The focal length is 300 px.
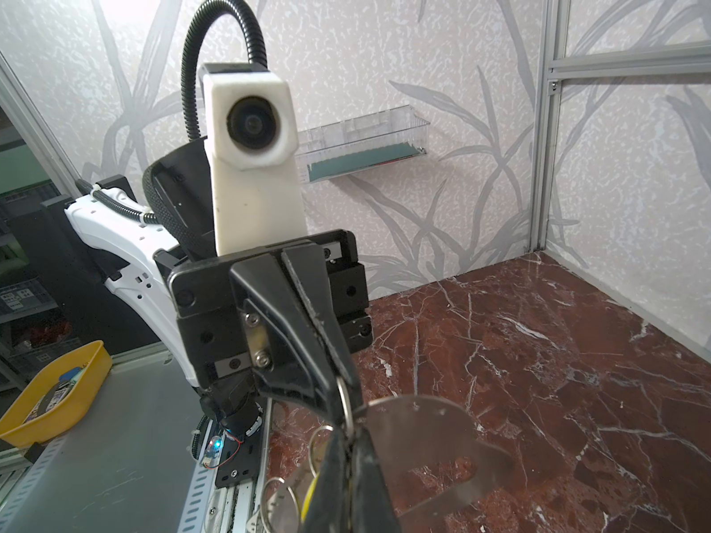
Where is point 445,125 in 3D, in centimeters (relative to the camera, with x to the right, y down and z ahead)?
(20.3, -29.8, 69.0)

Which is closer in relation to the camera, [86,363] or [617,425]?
[617,425]

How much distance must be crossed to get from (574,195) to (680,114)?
23.3 centimetres

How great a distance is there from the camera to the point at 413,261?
0.832m

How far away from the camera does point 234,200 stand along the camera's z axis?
0.467 feet

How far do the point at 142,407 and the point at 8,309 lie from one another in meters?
2.282

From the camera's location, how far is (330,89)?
0.623m

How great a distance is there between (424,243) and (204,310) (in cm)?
72.4

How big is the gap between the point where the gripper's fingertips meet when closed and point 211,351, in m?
0.097

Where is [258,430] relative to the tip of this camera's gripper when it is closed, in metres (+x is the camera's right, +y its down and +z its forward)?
(-0.171, 0.226, 0.441)

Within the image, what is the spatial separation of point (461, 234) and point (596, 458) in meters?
0.521

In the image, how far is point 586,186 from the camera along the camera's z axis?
2.166ft

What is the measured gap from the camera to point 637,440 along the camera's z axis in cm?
41.1

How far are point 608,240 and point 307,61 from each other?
70.3 centimetres

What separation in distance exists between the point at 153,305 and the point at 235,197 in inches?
13.87

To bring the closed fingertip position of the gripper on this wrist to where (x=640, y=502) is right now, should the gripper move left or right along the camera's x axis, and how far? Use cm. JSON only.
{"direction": "right", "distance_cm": 33.8}

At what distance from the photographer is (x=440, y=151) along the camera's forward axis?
2.343ft

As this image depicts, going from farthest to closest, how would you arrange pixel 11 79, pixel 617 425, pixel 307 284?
pixel 11 79 > pixel 617 425 > pixel 307 284

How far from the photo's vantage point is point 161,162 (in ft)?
0.626

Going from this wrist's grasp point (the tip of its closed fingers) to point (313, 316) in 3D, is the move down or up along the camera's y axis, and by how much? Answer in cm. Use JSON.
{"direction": "up", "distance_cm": 3.3}

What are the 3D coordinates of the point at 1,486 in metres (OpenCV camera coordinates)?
(-0.698, 0.406, 0.563)

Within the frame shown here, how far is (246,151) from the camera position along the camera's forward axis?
0.133m

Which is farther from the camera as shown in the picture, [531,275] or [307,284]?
[531,275]

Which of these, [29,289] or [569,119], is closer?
[569,119]

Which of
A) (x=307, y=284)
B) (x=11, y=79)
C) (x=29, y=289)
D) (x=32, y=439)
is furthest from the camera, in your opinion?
(x=29, y=289)

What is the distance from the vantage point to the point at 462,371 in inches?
21.82

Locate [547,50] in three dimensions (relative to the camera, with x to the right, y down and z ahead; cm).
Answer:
(39.5, -41.6, 63.5)
